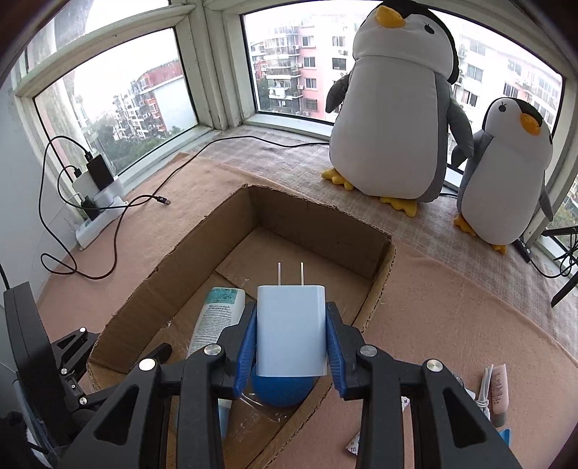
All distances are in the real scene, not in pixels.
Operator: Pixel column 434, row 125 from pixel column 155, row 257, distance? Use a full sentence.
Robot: Taking depth into account, pixel column 434, row 125 and pixel column 155, row 257 are 15.4 in apart.
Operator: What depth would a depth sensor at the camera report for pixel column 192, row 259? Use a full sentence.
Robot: Pixel column 192, row 259 has a depth from the camera of 8.2 in.
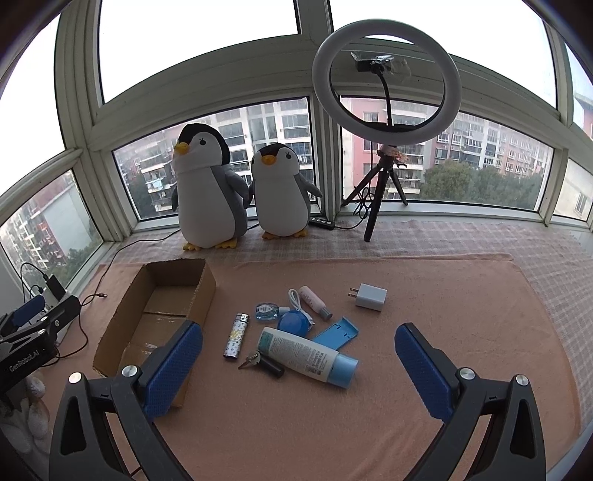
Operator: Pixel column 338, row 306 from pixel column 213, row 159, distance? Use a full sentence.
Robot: Taking depth into account, pixel column 338, row 306 and pixel column 213, row 159 are 15.3 in apart.
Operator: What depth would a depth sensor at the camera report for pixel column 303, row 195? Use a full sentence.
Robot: Pixel column 303, row 195 has a depth from the camera of 19.1 in.
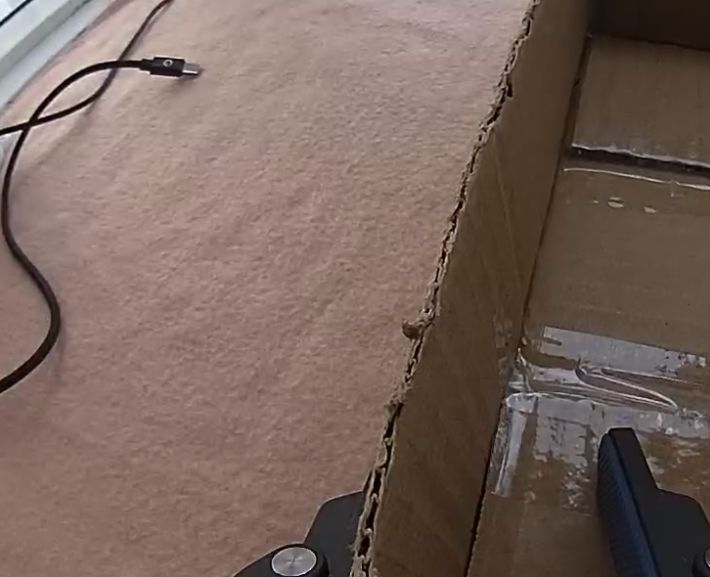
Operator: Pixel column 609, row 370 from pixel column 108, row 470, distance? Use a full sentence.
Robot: Taking depth into account, pixel column 609, row 370 and pixel column 108, row 470 are 5.4 in apart.
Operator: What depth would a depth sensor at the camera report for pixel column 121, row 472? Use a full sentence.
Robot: Pixel column 121, row 472 has a depth from the camera of 6.1 in.
